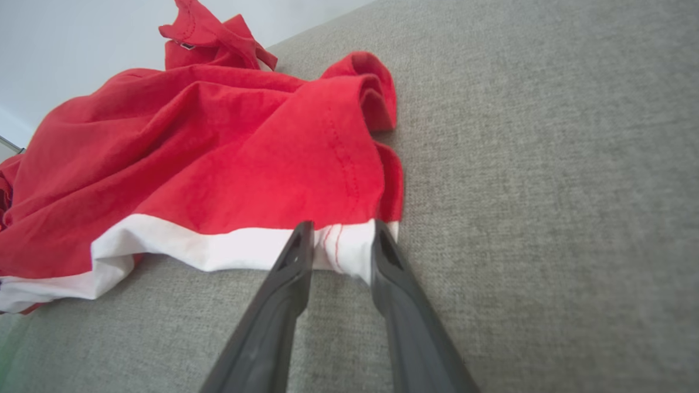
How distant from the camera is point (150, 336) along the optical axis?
12.8 cm

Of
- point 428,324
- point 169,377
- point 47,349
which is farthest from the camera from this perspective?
point 47,349

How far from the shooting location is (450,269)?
8.7cm

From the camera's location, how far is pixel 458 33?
14.8cm

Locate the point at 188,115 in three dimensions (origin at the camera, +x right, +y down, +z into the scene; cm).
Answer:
(-8.5, -4.3, 15.2)

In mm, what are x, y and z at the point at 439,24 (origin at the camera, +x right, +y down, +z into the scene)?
(51, -97, 162)

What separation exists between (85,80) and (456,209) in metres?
0.891

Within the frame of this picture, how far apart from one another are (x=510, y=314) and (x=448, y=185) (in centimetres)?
4.4

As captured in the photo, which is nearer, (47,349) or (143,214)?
(143,214)

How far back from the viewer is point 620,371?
6.1 cm

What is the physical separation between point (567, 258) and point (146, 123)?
0.192 metres

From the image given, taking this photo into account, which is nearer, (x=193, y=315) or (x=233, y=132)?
(x=193, y=315)

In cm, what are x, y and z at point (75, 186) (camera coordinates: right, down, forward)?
(-14.9, -0.6, 15.3)

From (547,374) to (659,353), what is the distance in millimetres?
24

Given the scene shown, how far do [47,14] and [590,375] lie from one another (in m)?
0.884

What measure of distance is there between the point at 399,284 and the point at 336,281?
35 mm

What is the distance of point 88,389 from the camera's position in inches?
5.22

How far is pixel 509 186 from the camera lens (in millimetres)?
93

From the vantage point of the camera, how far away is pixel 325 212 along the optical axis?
11.0 centimetres

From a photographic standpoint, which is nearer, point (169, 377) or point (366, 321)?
point (366, 321)

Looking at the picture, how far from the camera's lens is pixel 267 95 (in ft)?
0.466

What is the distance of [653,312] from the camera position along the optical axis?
64mm

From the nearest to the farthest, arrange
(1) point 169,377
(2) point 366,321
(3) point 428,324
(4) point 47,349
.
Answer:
(3) point 428,324 → (2) point 366,321 → (1) point 169,377 → (4) point 47,349
